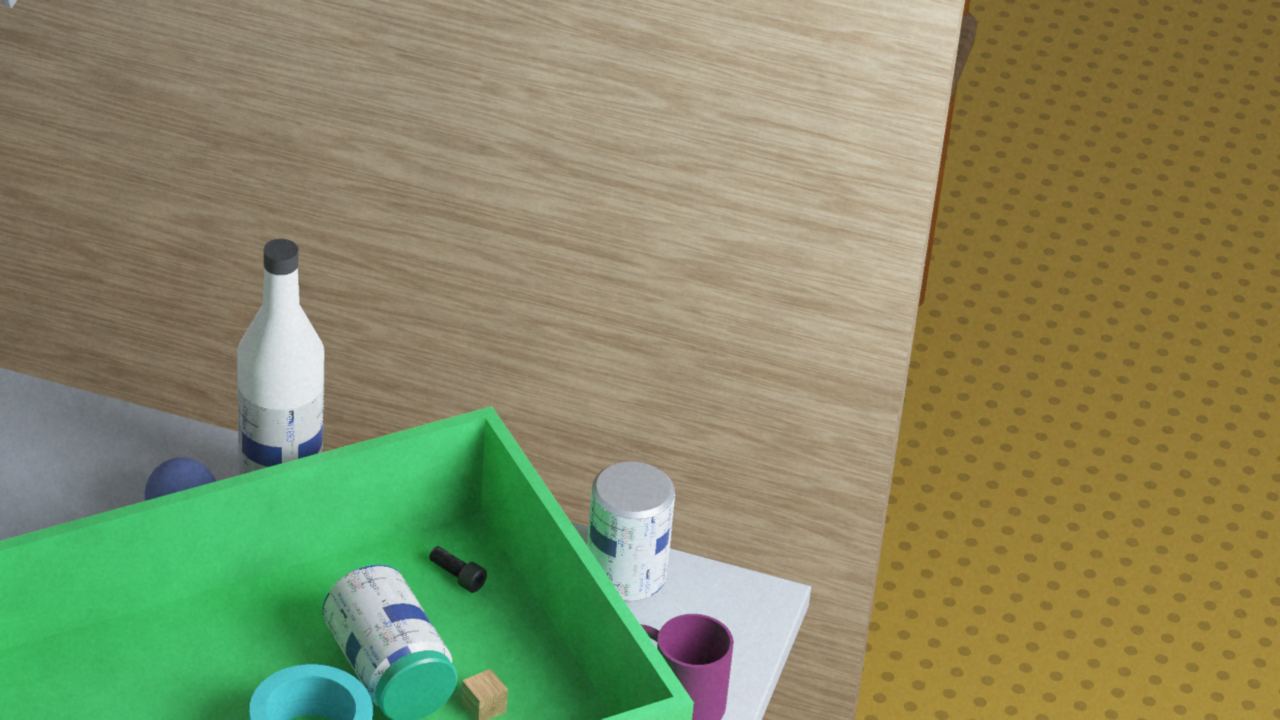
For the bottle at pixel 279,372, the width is 7 cm.
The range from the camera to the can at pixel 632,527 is 316 cm.
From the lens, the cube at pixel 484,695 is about 308 cm away.
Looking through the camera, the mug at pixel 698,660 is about 314 cm away.
